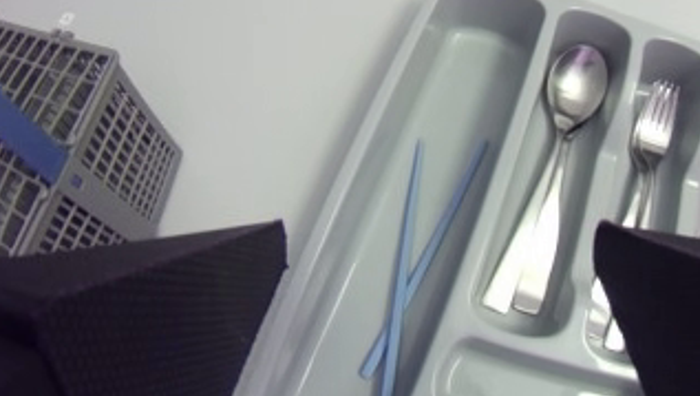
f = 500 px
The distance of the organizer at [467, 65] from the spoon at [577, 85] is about 8.7 centimeters.
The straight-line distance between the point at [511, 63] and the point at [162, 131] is 26.1 centimeters.
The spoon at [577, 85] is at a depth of 32.1 centimeters.
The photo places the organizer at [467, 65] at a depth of 36.4 centimeters.
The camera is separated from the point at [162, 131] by 32.4 centimeters.
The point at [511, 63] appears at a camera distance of 36.0 centimeters.
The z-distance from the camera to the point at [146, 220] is 32.4 centimeters.
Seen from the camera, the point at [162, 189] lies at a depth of 34.2 centimeters.
